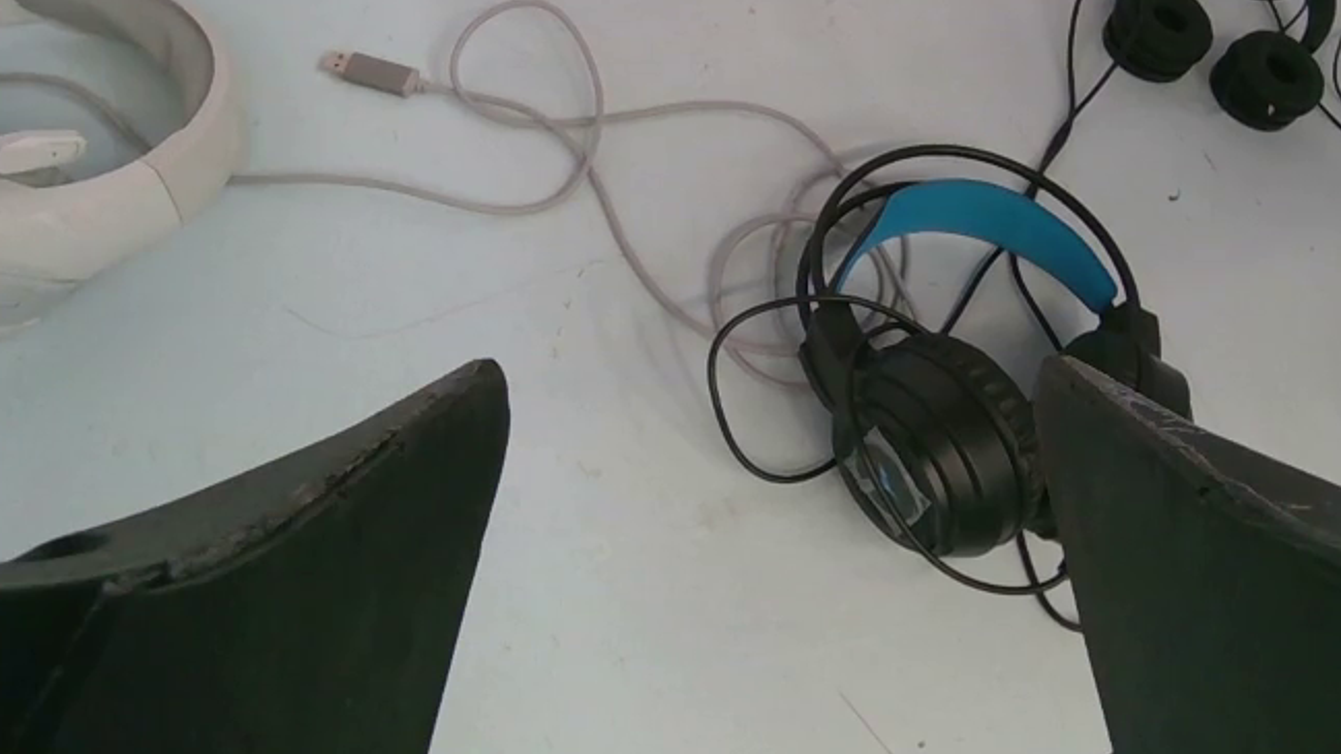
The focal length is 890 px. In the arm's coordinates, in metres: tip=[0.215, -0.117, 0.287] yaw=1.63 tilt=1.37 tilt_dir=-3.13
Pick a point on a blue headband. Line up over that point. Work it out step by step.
Blue headband: pixel (963, 207)
Going straight down, the gripper lands at: (658, 602)
Error right in the picture ≈ 0.152 m
Error up in the picture ≈ 0.204 m
Picture right, in the arm's axes = (cos(yaw), sin(yaw)) = (cos(1.63), sin(1.63)) = (-0.059, 0.998)
Picture up, in the arm's axes = (-sin(yaw), cos(yaw)) = (-0.998, -0.059)
Move = error right × picture right + error up × picture up = 0.152 × (-0.059, 0.998) + 0.204 × (-0.998, -0.059) = (-0.213, 0.140) m
Target = tip + move = (0.215, -0.117) + (-0.213, 0.140) = (0.002, 0.023) m
Distance to move = √((-0.213)² + 0.140²) = 0.255 m
Lined up to begin with (within 0.02 m)? 0.255 ≥ 0.02, so no
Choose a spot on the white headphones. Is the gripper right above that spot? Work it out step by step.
White headphones: pixel (9, 238)
Going straight down, the gripper lands at: (658, 602)
Error right in the picture ≈ -0.264 m
Error up in the picture ≈ 0.120 m
Picture right, in the arm's axes = (cos(yaw), sin(yaw)) = (cos(1.63), sin(1.63)) = (-0.059, 0.998)
Picture up, in the arm's axes = (-sin(yaw), cos(yaw)) = (-0.998, -0.059)
Move = error right × picture right + error up × picture up = -0.264 × (-0.059, 0.998) + 0.120 × (-0.998, -0.059) = (-0.104, -0.271) m
Target = tip + move = (0.215, -0.117) + (-0.104, -0.271) = (0.111, -0.388) m
Distance to move = √((-0.104)² + (-0.271)²) = 0.290 m
Lined up (within 0.02 m)? 0.290 ≥ 0.02, so no
